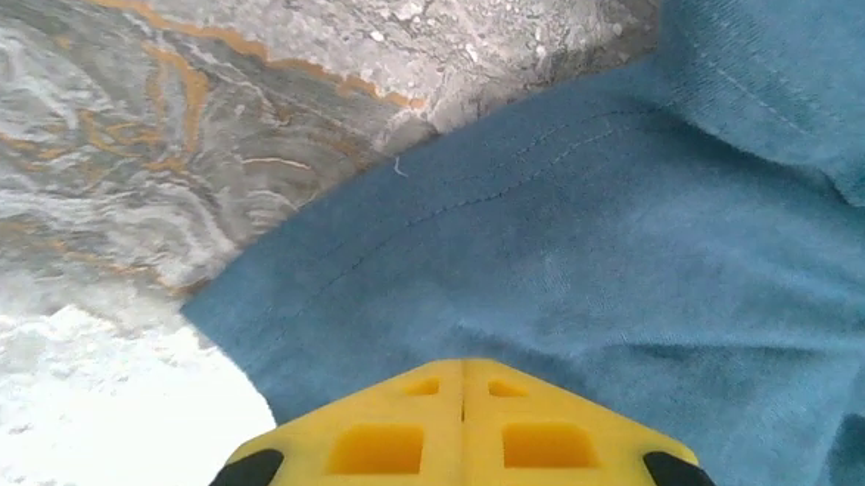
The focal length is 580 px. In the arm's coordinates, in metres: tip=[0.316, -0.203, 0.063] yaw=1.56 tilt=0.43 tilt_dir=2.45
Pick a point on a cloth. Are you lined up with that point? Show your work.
Cloth: at (674, 234)
Spot straight below the gripper: (420, 325)
Gap right in the image ≈ 0.051 m
Gap up in the image ≈ 0.019 m
Image right, in the arm's axes = (cos(yaw), sin(yaw)) = (cos(1.56), sin(1.56)) = (0.011, 1.000)
Image up, in the arm's axes = (-sin(yaw), cos(yaw)) = (-1.000, 0.011)
Move = gap right × image right + gap up × image up = 0.051 × (0.011, 1.000) + 0.019 × (-1.000, 0.011) = (-0.018, 0.051) m
New position = tip + move = (0.316, -0.203) + (-0.018, 0.051) = (0.298, -0.152) m
Length of the move = √((-0.018)² + 0.051²) = 0.054 m
Lined up (within 0.02 m)? 0.054 ≥ 0.02, so no
